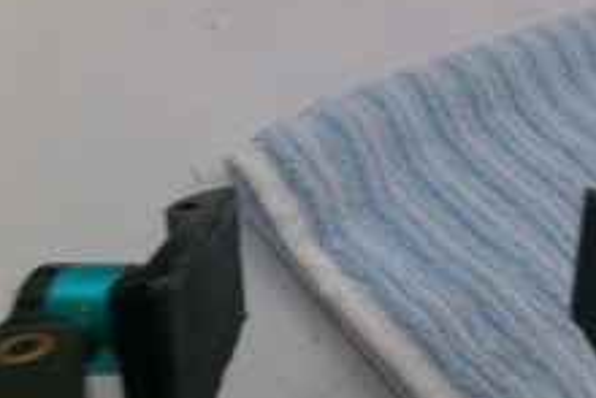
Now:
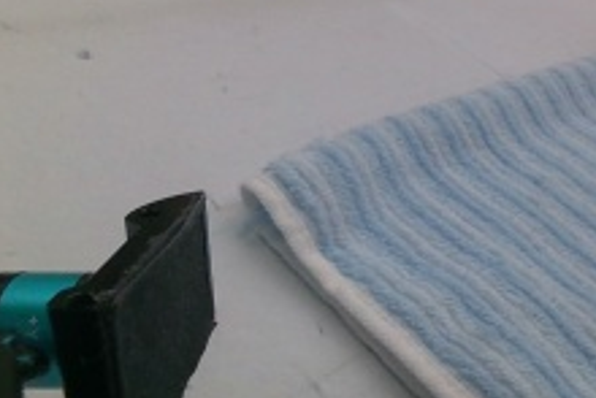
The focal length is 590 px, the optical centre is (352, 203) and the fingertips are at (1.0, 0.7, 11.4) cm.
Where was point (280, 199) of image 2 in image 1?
[272, 180]
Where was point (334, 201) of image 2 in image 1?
[336, 181]
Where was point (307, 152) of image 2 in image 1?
[306, 118]
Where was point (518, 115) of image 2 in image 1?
[552, 69]
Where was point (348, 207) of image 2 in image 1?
[351, 187]
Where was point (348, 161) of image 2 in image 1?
[353, 129]
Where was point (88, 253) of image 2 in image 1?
[43, 241]
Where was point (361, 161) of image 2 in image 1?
[369, 128]
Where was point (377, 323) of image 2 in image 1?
[382, 338]
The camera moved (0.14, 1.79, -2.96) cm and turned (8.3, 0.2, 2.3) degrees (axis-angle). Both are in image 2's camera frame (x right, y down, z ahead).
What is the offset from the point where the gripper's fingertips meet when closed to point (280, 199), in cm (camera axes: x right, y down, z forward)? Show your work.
In image 1: (272, 180)
Lens distortion: small
Without the rotation = (272, 180) rotated by (-8.3, -0.2, -2.3) degrees = (270, 269)
Disparity in y = 269 − 199 = 70 px
Pixels from centre = 269 − 203 = 66 px
Depth = (focal length × move down − pixels from centre × move ahead) / disparity = (590 × 1.79 − 66 × (-2.96)) / 70 = (1056.1 − (-195.36)) / 70 = 1251.46 / 70 = 17.9 cm
Right of the camera = (x − centre x) × depth / focal length = (280 − 352) × 17.9 / 590 = -2.2 cm
Down from the camera = (y − centre y) × depth / focal length = (199 − 203) × 17.9 / 590 = -0.1 cm
From the fingertips = (right, down, depth) − fingertips = (-2.2, -0.1, 17.9) − (1.0, 0.7, 11.4) = (-3.2, -0.8, 6.5) cm
If I closed now, would that point be between the fingertips? no
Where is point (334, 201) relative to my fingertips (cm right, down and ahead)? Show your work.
In image 1: (336, 181)
Lens distortion: small
Without the rotation = (336, 181) rotated by (-8.3, -0.2, -2.3) degrees = (335, 267)
Disparity in y = 267 − 201 = 66 px
Pixels from centre = 267 − 203 = 64 px
Depth = (focal length × move down − pixels from centre × move ahead) / disparity = (590 × 1.79 − 64 × (-2.96)) / 66 = (1056.1 − (-189.44)) / 66 = 1245.54 / 66 = 18.9 cm
Right of the camera = (x − centre x) × depth / focal length = (334 − 352) × 18.9 / 590 = -0.6 cm
Down from the camera = (y − centre y) × depth / focal length = (201 − 203) × 18.9 / 590 = -0.1 cm
From the fingertips = (right, down, depth) − fingertips = (-0.6, -0.1, 18.9) − (1.0, 0.7, 11.4) = (-1.6, -0.8, 7.5) cm
If I closed now, would that point be between the fingertips? no
